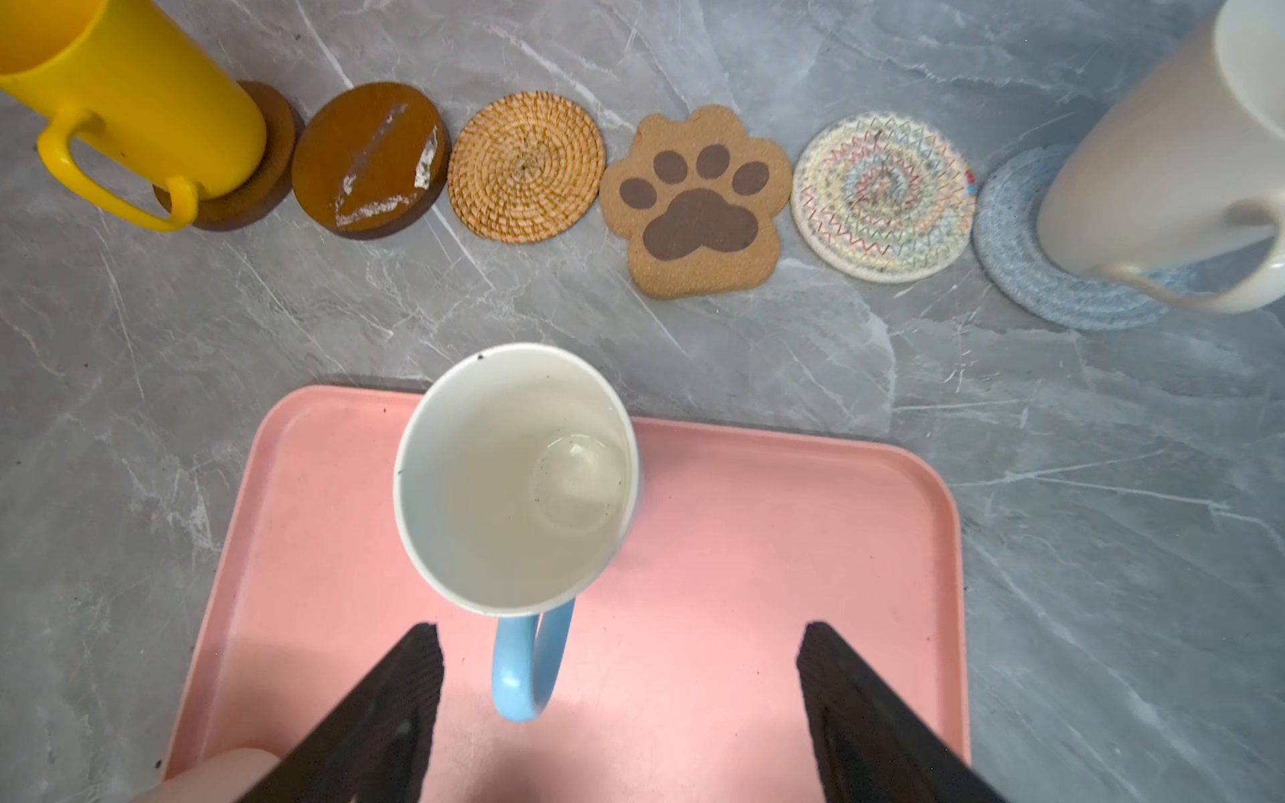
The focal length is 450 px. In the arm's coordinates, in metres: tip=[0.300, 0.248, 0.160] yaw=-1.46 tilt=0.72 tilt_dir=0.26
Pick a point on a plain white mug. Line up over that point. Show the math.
Plain white mug: pixel (1146, 159)
Spot straight below the gripper: (658, 564)
Offset right in the picture ≈ 0.202 m
Offset up in the picture ≈ 0.153 m
Picture right, in the arm's axes = (cos(yaw), sin(yaw)) = (cos(-1.46), sin(-1.46)) = (0.111, -0.994)
Picture up, in the arm's axes = (-sin(yaw), cos(yaw)) = (0.994, 0.111)
Move = offset right × picture right + offset up × picture up = 0.202 × (0.111, -0.994) + 0.153 × (0.994, 0.111) = (0.175, -0.184) m
Target = tip + move = (0.300, 0.248) + (0.175, -0.184) = (0.475, 0.064) m
Length of the move = √(0.175² + (-0.184)²) = 0.254 m
Already lined up (within 0.02 m)? 0.254 ≥ 0.02, so no
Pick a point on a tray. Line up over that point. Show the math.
Tray: pixel (765, 556)
Spot straight below the gripper: (658, 564)
Offset right in the picture ≈ 0.054 m
Offset up in the picture ≈ 0.004 m
Picture right, in the arm's axes = (cos(yaw), sin(yaw)) = (cos(-1.46), sin(-1.46)) = (0.111, -0.994)
Picture up, in the arm's axes = (-sin(yaw), cos(yaw)) = (0.994, 0.111)
Move = offset right × picture right + offset up × picture up = 0.054 × (0.111, -0.994) + 0.004 × (0.994, 0.111) = (0.010, -0.053) m
Target = tip + move = (0.300, 0.248) + (0.010, -0.053) = (0.310, 0.195) m
Length of the move = √(0.010² + (-0.053)²) = 0.054 m
Already lined up (within 0.02 m)? 0.054 ≥ 0.02, so no
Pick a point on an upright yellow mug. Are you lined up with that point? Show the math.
Upright yellow mug: pixel (139, 91)
Spot straight below the gripper: (658, 564)
Offset right in the picture ≈ -0.264 m
Offset up in the picture ≈ 0.226 m
Picture right, in the arm's axes = (cos(yaw), sin(yaw)) = (cos(-1.46), sin(-1.46)) = (0.111, -0.994)
Picture up, in the arm's axes = (-sin(yaw), cos(yaw)) = (0.994, 0.111)
Move = offset right × picture right + offset up × picture up = -0.264 × (0.111, -0.994) + 0.226 × (0.994, 0.111) = (0.195, 0.288) m
Target = tip + move = (0.300, 0.248) + (0.195, 0.288) = (0.495, 0.536) m
Length of the move = √(0.195² + 0.288²) = 0.348 m
Lined up (within 0.02 m)? 0.348 ≥ 0.02, so no
